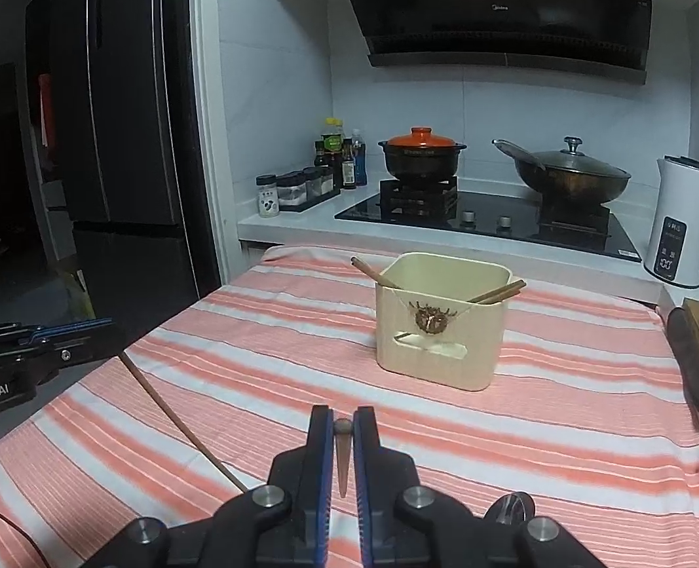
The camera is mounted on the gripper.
> Find the distance between the spot at pixel (99, 283) and the camera.
a: 141 cm
b: 545 cm
c: 72 cm
d: 277 cm
a
> Find the distance between the spot at pixel (615, 272) and the camera.
a: 65 cm
b: 138 cm
a
> Find the distance between the spot at pixel (303, 212) and the camera.
a: 51 cm
b: 24 cm
c: 219 cm
d: 105 cm
d
> Find the distance between the spot at pixel (12, 197) and the camera.
a: 326 cm
b: 84 cm
c: 642 cm
d: 166 cm
a
> Find the distance between the spot at pixel (44, 515) and the camera.
a: 69 cm
b: 44 cm
c: 28 cm
c
